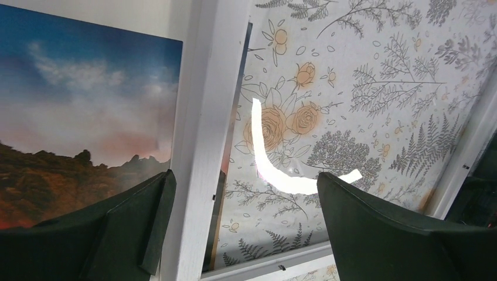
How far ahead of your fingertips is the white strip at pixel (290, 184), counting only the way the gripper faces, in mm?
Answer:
Something like 45 mm.
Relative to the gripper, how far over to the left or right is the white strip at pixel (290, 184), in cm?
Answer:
It's 4.2 cm to the right.
